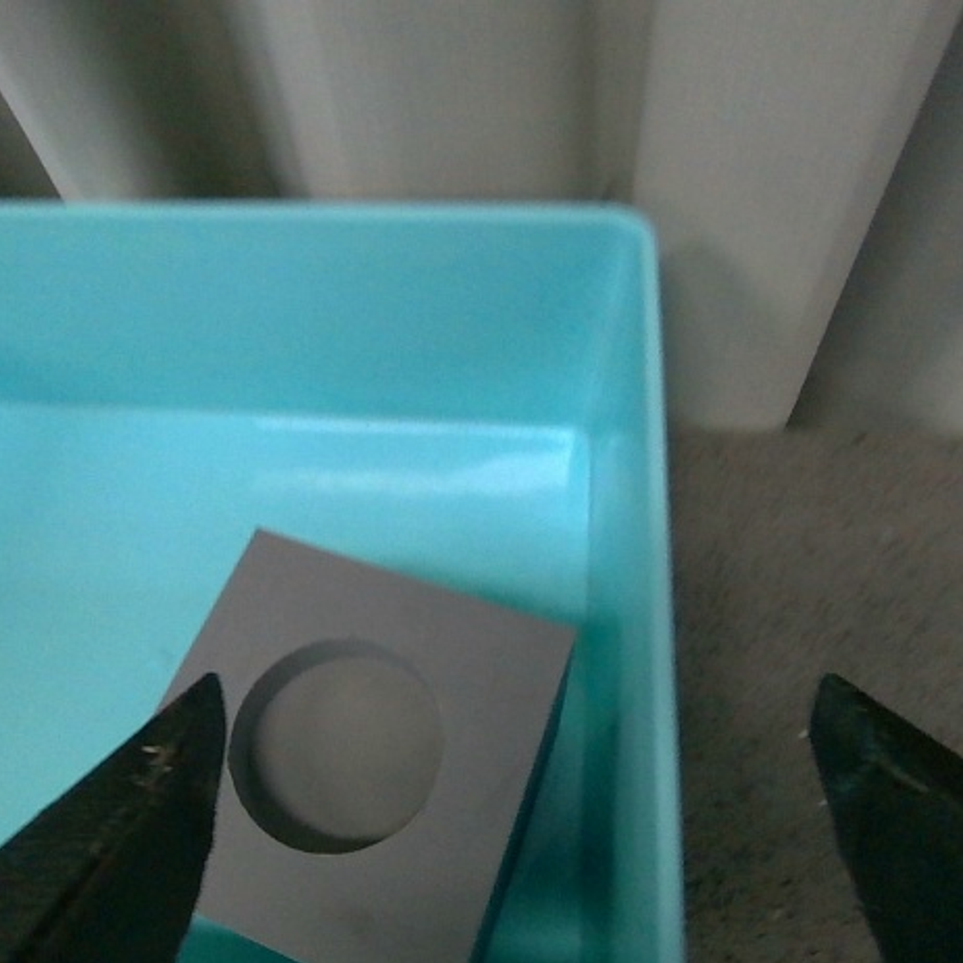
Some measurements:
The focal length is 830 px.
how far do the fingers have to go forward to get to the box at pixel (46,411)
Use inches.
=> 9.9 inches
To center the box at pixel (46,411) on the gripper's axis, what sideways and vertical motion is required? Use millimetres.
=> 175 millimetres to the left, 71 millimetres down
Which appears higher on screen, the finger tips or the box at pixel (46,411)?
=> the box at pixel (46,411)
